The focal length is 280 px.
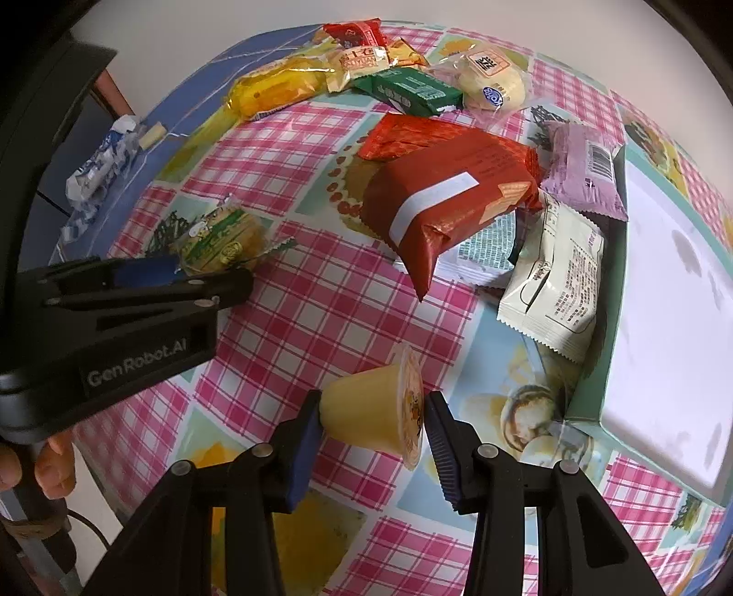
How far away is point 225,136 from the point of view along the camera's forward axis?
0.23m

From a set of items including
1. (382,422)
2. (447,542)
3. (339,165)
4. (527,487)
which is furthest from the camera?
(339,165)

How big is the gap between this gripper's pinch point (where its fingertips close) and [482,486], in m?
0.07

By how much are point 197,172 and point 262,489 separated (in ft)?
1.00

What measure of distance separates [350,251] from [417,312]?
61 millimetres

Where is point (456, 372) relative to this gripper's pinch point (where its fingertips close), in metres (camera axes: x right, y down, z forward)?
(0.049, -0.007, 0.030)

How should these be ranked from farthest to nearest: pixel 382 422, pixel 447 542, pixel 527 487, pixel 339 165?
1. pixel 339 165
2. pixel 447 542
3. pixel 382 422
4. pixel 527 487

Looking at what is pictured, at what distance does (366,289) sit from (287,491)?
0.14 metres

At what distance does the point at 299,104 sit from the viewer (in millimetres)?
237

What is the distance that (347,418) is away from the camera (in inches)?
3.77

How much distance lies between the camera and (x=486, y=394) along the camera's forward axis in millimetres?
153

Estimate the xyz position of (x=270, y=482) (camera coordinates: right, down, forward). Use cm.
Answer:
(-2.7, 4.3, 6.4)

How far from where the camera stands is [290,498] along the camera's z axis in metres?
0.06

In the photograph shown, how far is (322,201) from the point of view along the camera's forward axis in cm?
19.9

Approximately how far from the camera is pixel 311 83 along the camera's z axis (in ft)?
0.70

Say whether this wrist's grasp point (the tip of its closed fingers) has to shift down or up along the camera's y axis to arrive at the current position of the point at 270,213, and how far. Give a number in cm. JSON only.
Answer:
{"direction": "up", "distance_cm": 12.2}

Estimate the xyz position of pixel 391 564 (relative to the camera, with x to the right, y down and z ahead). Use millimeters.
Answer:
(14, 161, 137)

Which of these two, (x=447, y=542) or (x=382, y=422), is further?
(x=447, y=542)

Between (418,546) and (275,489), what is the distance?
0.462 ft

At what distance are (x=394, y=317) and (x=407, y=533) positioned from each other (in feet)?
0.47

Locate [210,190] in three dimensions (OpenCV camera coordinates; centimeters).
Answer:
(-15.3, -12.6, 21.5)

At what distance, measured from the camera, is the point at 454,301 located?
0.17 m

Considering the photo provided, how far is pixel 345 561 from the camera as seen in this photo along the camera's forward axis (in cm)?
13.9

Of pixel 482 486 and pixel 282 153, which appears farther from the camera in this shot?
pixel 282 153

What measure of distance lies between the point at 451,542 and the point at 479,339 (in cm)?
13.6

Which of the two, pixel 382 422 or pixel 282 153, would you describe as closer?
pixel 382 422

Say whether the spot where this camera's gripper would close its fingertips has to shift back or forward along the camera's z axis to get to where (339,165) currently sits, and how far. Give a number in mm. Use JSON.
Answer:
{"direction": "forward", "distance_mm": 78}
